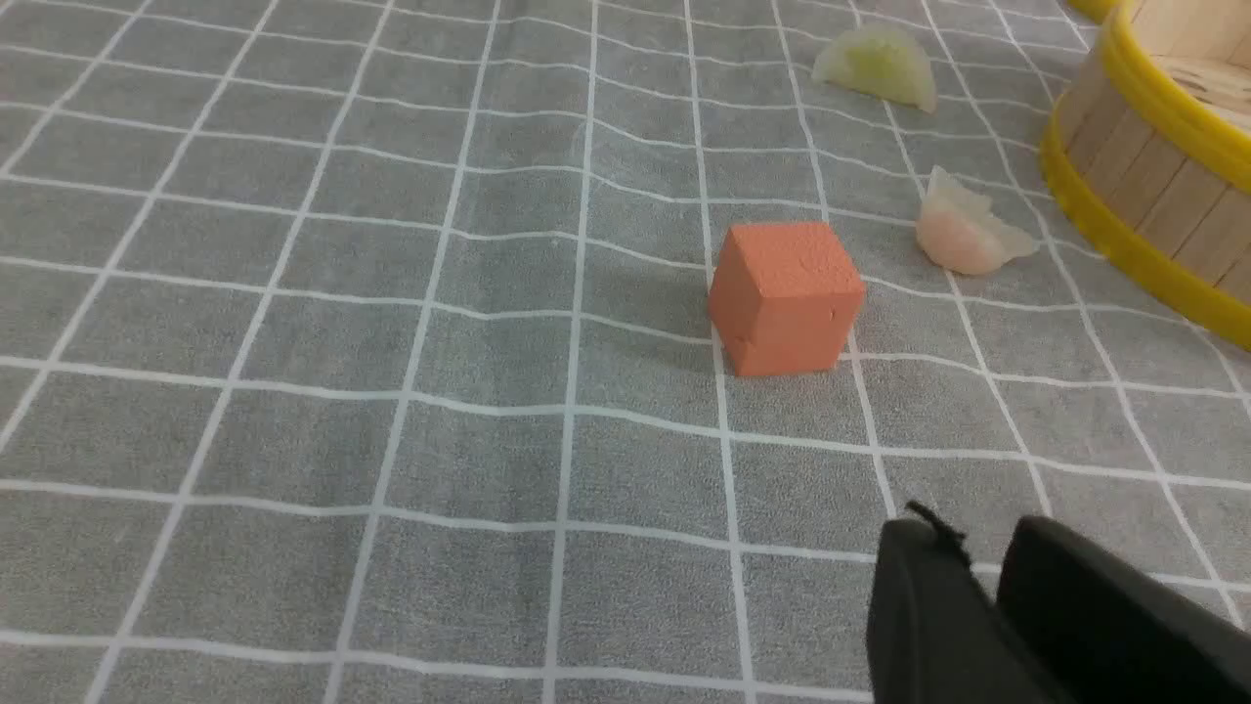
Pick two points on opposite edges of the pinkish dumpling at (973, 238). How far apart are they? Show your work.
Real size ≈ 4.2 cm
Edges: (919, 203), (1009, 261)
Size in the image = √((1009 − 919)² + (261 − 203)²) = 107 px
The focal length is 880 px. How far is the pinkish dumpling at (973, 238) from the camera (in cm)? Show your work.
Depth = focal length × real size ÷ size in the image = 880 × 4.2 ÷ 107 = 34.5 cm
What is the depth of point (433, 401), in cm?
26.6
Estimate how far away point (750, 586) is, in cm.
24.0
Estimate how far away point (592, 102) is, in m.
0.387
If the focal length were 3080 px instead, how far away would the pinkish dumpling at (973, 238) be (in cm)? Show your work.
Depth = focal length × real size ÷ size in the image = 3080 × 4.2 ÷ 107 = 120.9 cm
